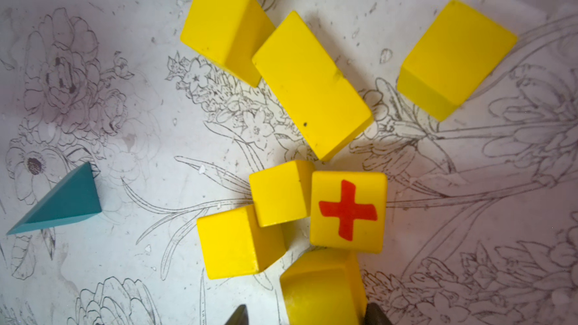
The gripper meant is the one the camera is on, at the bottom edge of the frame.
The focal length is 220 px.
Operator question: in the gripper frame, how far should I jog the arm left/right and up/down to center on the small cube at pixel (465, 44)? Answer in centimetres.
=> 5.3 centimetres right; 9.6 centimetres up
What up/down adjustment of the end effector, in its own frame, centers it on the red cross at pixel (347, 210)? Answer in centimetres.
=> 4.4 centimetres up
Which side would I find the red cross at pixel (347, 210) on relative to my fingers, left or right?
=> right
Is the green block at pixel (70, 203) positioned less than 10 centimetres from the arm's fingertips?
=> no
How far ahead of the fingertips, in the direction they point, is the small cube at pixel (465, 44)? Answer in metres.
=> about 0.025 metres
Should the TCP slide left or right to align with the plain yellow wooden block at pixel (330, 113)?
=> right
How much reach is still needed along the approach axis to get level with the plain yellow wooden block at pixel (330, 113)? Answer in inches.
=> about 1.6 inches
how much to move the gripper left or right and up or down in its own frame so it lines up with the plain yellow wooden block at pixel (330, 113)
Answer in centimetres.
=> 1.0 centimetres right; 7.3 centimetres up
